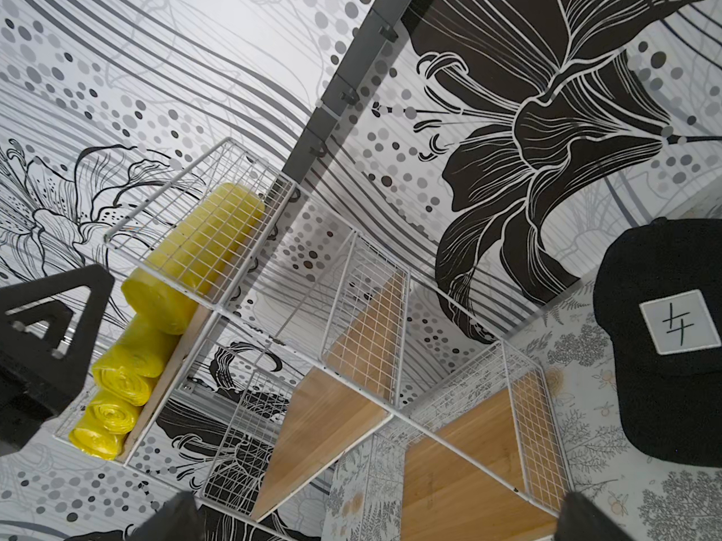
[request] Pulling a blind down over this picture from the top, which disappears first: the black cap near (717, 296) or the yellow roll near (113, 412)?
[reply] The black cap
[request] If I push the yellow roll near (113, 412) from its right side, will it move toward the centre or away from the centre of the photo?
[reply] Away from the centre
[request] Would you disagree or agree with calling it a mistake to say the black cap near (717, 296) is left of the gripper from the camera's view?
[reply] Agree
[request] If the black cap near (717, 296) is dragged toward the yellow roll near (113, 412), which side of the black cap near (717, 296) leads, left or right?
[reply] Left
